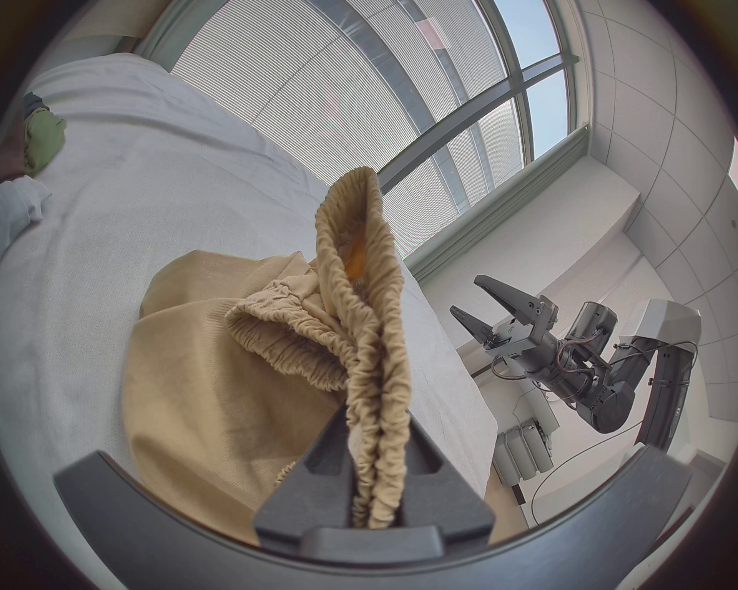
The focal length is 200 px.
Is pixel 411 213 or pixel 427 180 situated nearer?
pixel 427 180

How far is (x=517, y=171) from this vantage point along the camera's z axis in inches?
55.78

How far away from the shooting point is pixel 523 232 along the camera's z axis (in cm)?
157.0

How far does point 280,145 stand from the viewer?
855mm

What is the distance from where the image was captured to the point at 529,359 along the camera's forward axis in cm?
18.8

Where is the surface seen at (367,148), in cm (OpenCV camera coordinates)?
(-0.8, -91.3, 106.2)

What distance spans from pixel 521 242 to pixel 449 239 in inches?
29.63

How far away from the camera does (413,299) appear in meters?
0.86

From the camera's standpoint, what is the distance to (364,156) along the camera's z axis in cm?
109.4

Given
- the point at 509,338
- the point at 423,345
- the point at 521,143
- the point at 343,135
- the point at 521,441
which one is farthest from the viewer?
the point at 521,441

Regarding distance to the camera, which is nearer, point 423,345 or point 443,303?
point 423,345

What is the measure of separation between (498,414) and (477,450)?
198.5 cm

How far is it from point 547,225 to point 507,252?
521 mm

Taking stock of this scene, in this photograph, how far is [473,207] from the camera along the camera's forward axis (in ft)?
4.91

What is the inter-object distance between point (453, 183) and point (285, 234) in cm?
148.1

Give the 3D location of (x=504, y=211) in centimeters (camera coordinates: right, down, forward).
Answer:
(126.7, -79.4, 155.5)

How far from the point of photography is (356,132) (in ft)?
3.13

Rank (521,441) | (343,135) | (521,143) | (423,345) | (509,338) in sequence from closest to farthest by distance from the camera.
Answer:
(509,338)
(423,345)
(343,135)
(521,143)
(521,441)

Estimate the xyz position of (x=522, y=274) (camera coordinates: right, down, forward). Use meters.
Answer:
(1.398, -0.197, 1.522)

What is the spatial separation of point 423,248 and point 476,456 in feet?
5.10

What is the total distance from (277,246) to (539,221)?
2.27 meters

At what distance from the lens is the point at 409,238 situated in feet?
5.39

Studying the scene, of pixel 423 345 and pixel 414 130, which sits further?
pixel 414 130
